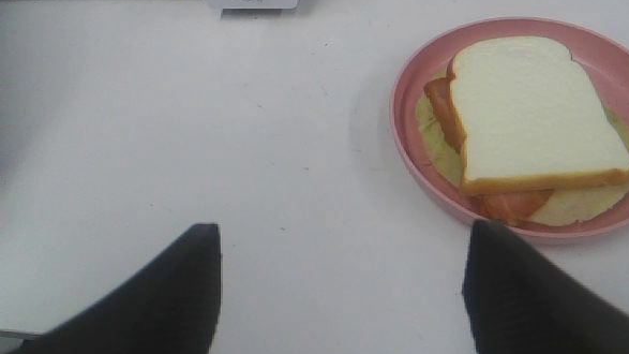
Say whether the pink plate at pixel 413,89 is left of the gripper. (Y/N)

N.

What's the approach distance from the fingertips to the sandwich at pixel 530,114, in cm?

25.1cm.

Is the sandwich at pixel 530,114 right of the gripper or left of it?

Right.

